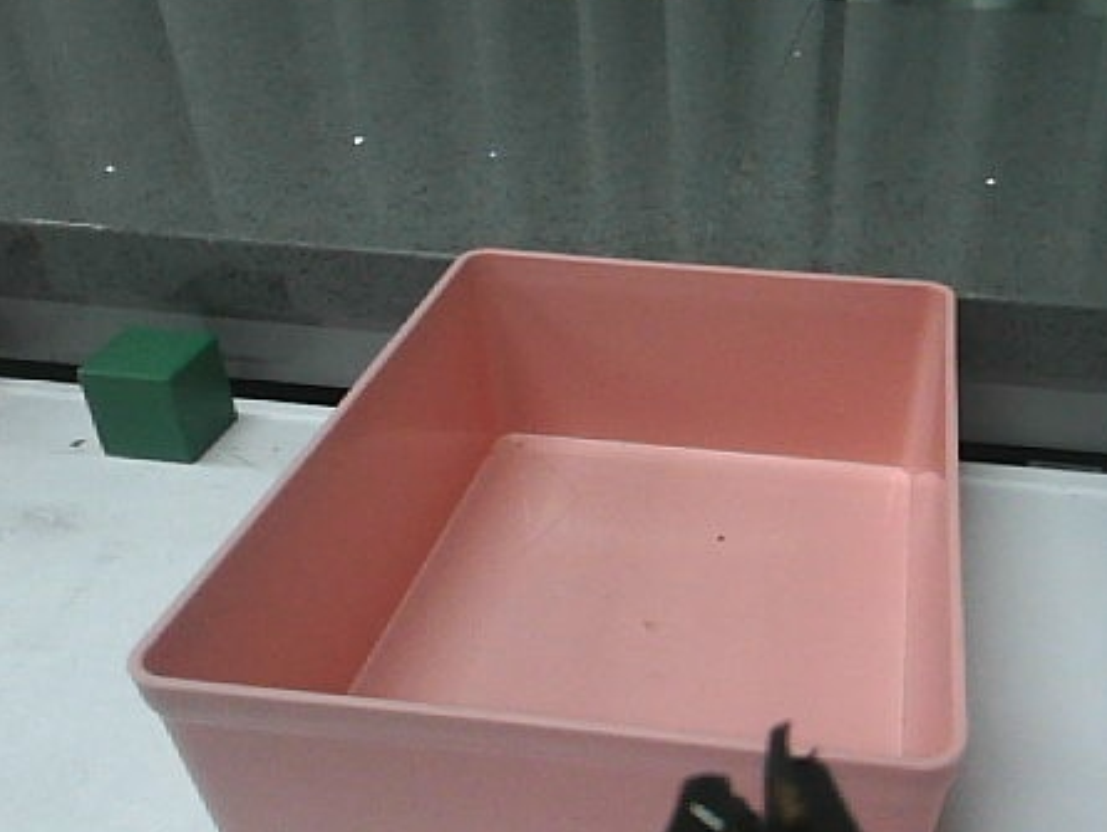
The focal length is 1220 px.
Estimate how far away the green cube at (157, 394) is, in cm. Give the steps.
Physical size: about 6.5 cm
Endpoints: (157, 331), (157, 458)
Size in pixels = 458 - 331 = 127 px
Depth = focal length * physical size / size in pixels = 1220 * 6.5 / 127 = 62.4 cm
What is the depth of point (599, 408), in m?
0.632
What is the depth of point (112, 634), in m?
0.517
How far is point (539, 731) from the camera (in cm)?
33.5
